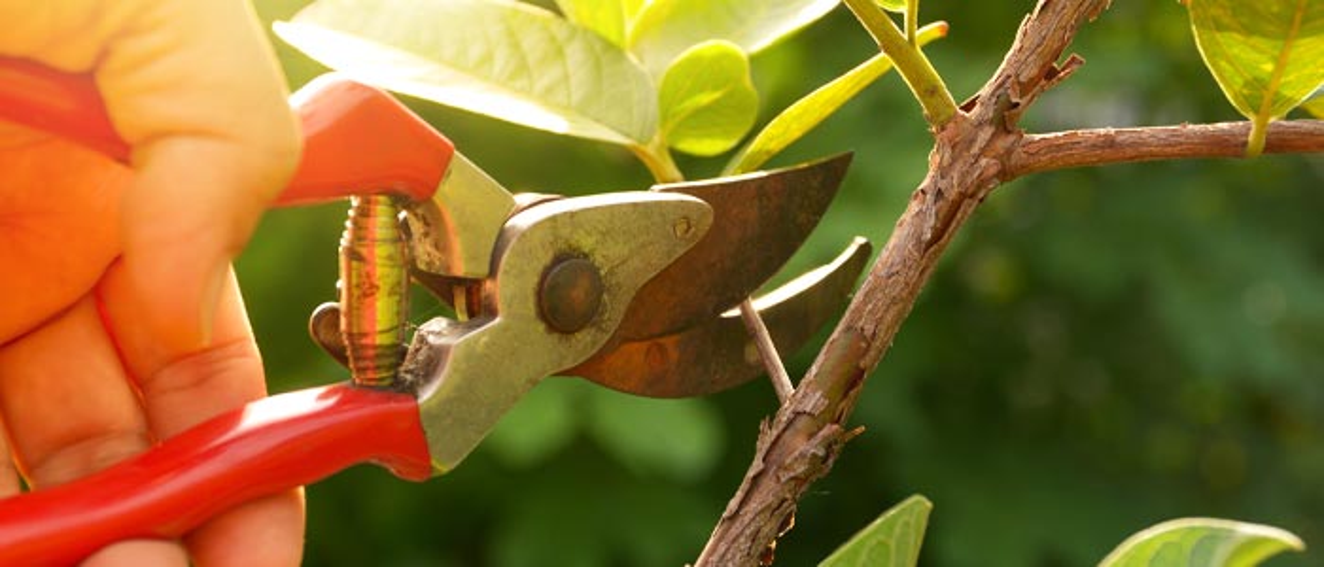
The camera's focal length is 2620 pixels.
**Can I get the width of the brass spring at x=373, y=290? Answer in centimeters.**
1.0 centimeters.

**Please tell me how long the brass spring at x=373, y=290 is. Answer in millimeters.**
30 millimeters.

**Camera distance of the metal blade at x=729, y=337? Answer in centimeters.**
46.1 centimeters.

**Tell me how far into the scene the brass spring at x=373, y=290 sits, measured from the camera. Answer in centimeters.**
41.3 centimeters.

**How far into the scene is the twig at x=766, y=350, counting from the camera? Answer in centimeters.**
45.3 centimeters.

